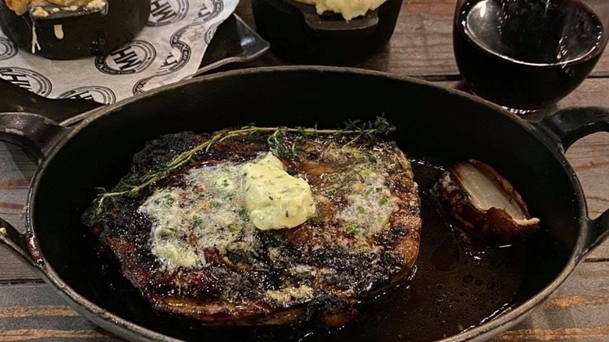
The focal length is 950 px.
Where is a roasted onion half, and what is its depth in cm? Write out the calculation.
Pixel: (485, 203)
Edges: (443, 173), (530, 235)
Apparent span = √((530 − 443)² + (235 − 173)²) = 107 px
True span ≈ 5.6 cm
Depth = focal length × true span / apparent span = 950 × 5.6 / 107 = 49.7 cm
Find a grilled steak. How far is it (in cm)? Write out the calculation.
Pixel: (265, 259)
Edges: (101, 238), (419, 219)
Apparent span = √((419 − 101)² + (238 − 219)²) = 319 px
True span ≈ 15.3 cm
Depth = focal length × true span / apparent span = 950 × 15.3 / 319 = 45.6 cm
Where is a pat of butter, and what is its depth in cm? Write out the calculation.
Pixel: (276, 195)
Edges: (247, 162), (300, 223)
Apparent span = √((300 − 247)² + (223 − 162)²) = 81 px
True span ≈ 3.9 cm
Depth = focal length × true span / apparent span = 950 × 3.9 / 81 = 45.7 cm
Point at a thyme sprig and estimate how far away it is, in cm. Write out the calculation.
Pixel: (274, 144)
Edges: (96, 189), (382, 116)
Apparent span = √((382 − 96)² + (189 − 116)²) = 295 px
True span ≈ 15.5 cm
Depth = focal length × true span / apparent span = 950 × 15.5 / 295 = 49.9 cm
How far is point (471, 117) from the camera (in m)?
0.514
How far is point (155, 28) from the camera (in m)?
0.635
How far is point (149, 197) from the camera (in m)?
0.471
